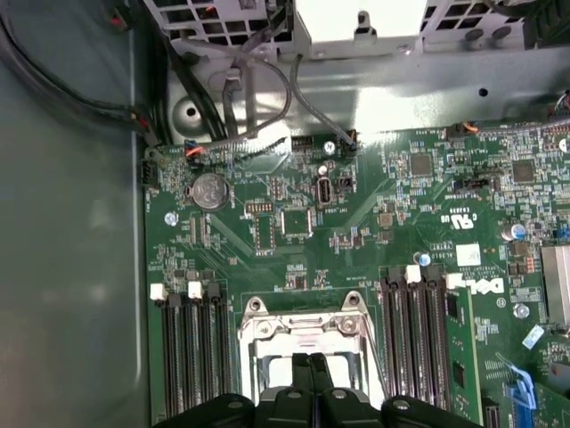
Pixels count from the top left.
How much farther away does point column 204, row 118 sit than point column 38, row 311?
4 inches.
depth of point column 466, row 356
7 inches.
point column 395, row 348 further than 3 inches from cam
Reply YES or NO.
YES.
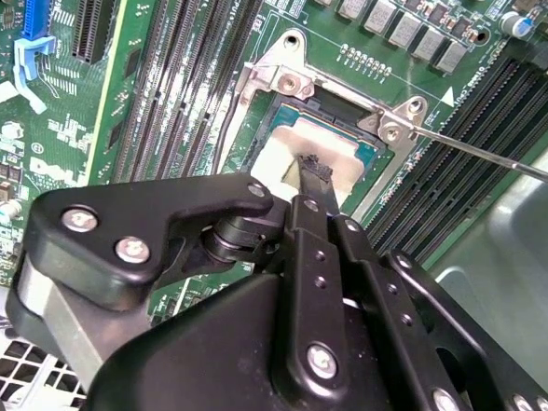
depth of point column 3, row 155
7 inches.
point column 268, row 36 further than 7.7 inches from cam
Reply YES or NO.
NO.
